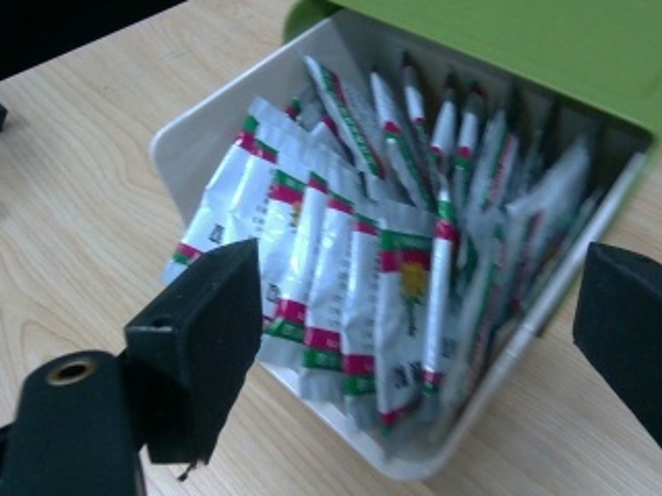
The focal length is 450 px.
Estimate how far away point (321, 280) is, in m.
0.163
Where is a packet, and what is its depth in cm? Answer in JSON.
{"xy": [321, 364], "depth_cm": 15.4}
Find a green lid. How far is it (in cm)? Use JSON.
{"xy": [625, 54], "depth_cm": 15.1}
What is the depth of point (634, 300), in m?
0.080
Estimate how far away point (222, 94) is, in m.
0.170
